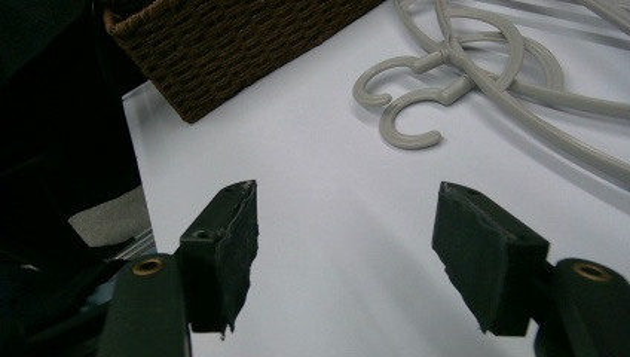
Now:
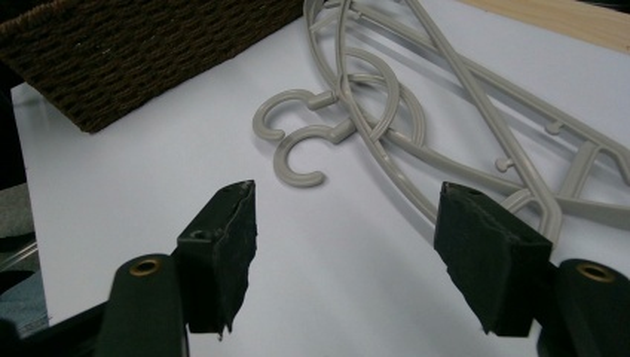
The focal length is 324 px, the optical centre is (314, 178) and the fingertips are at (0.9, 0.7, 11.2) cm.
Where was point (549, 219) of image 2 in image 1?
out of view
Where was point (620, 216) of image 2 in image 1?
out of view
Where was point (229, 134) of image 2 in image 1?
[326, 109]
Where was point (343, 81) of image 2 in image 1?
[452, 40]
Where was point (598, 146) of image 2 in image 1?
out of view
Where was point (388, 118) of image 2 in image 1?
[513, 69]
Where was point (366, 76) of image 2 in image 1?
[475, 36]
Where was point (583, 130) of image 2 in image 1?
out of view
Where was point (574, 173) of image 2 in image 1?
out of view
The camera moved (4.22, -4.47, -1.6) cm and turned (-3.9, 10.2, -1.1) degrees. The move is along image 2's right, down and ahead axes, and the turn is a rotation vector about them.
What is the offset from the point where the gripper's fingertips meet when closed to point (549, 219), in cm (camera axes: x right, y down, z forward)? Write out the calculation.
Match in image 1: out of view, so can't triangulate
Depth ≈ 19.8 cm
Right of the camera = (x − centre x) × depth / focal length = (549 − 314) × 19.8 / 324 = 14.4 cm
Down from the camera = (y − centre y) × depth / focal length = (219 − 178) × 19.8 / 324 = 2.5 cm
From the fingertips = (right, down, depth) − fingertips = (14.4, 2.5, 19.8) − (0.9, 0.7, 11.2) = (13.5, 1.8, 8.6) cm
Between the fingers? no
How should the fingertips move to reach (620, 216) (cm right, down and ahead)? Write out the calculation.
Match in image 1: out of view, so can't triangulate
Depth ≈ 19.0 cm
Right of the camera ≈ 18.1 cm
Down from the camera ≈ 2.2 cm
From the fingertips = (right, down, depth) − fingertips = (18.1, 2.2, 19.0) − (0.9, 0.7, 11.2) = (17.2, 1.5, 7.8) cm
Between the fingers? no
